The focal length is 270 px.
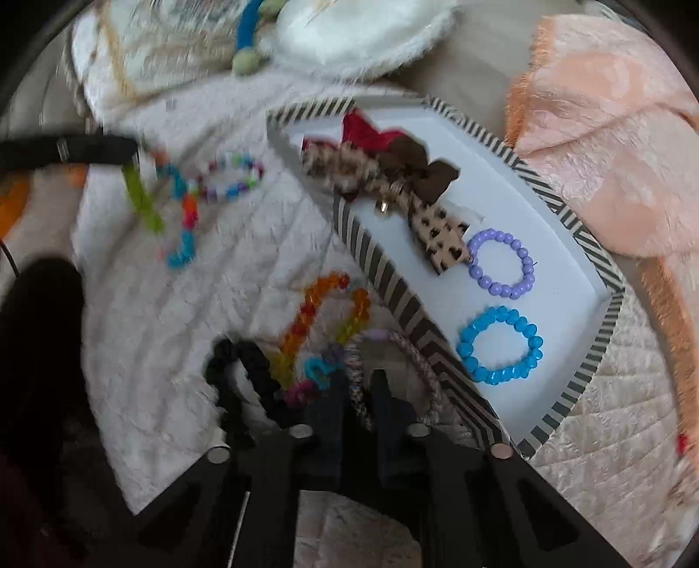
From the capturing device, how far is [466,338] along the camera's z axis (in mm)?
155

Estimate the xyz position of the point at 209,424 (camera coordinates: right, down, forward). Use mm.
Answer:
(-75, 60, 119)

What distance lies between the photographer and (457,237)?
0.162 meters

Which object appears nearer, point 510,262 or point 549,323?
point 549,323

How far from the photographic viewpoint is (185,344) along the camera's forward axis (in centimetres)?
13.5

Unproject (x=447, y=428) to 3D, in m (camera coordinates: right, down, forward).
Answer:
(0.054, 0.067, 0.136)

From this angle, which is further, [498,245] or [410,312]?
[498,245]

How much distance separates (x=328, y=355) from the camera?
145 millimetres

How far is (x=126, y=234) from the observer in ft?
0.540

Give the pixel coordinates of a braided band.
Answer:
(358,393)

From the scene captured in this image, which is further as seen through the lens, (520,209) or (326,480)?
(520,209)

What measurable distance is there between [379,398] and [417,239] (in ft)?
0.374

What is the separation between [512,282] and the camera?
7.22 inches

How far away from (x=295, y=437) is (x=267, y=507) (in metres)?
0.027

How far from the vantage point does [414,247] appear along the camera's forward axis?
0.183 metres

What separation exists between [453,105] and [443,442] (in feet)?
1.765

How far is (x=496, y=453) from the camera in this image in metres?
0.063

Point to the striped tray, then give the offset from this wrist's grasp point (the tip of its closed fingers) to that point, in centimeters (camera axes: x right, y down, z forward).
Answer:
(380, 280), offset (1.5, -5.4, 2.2)

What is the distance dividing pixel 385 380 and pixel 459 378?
0.129 ft
